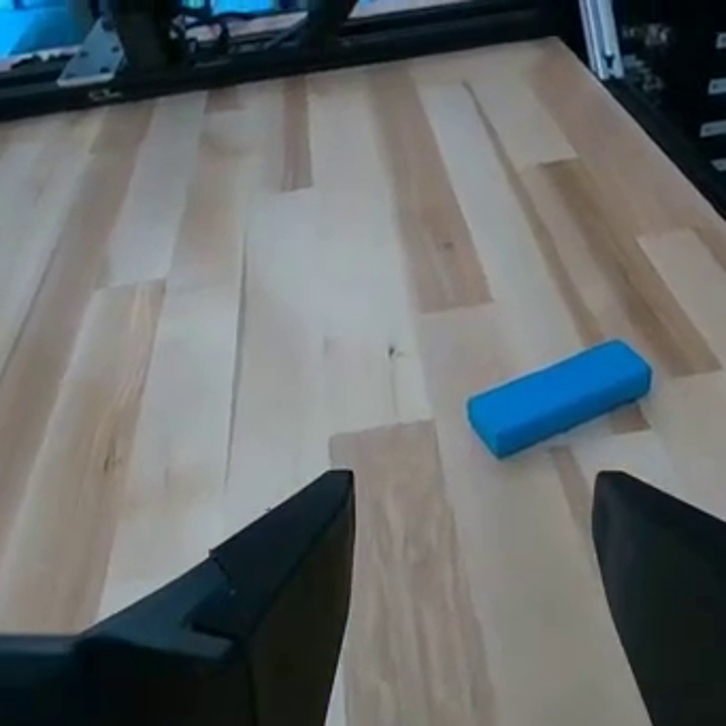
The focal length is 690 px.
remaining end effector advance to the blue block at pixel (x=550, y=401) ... 0.164 meters
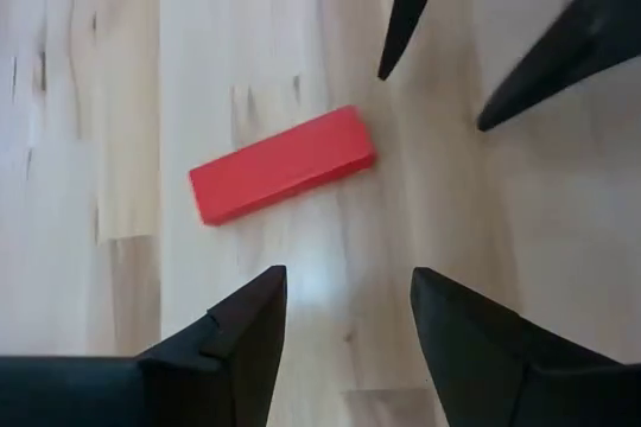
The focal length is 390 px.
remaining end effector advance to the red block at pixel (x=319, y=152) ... 0.088 meters
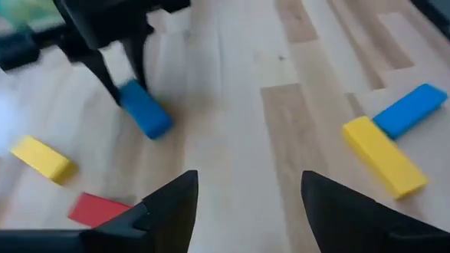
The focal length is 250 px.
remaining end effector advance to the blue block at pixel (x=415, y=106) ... 0.130 meters
